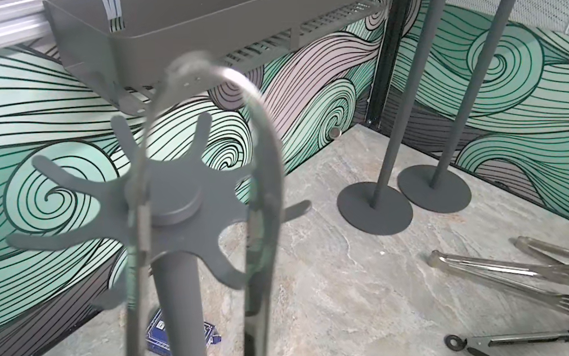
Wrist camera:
> Which sits further from the lens, the surface at (x=10, y=35) or the surface at (x=52, y=151)?
the surface at (x=52, y=151)
> Which sits further from the lens, the surface at (x=188, y=31) or the surface at (x=307, y=271)?
the surface at (x=307, y=271)
> Which sits further from the lens, the surface at (x=345, y=241) or the surface at (x=58, y=92)?
the surface at (x=345, y=241)
> Is the surface at (x=109, y=143) nearer than 0.25 m to the camera or not? Answer yes or no.
no
> Distance between the surface at (x=52, y=151) and the surface at (x=345, y=241) please
Measure in m.
about 0.479 m
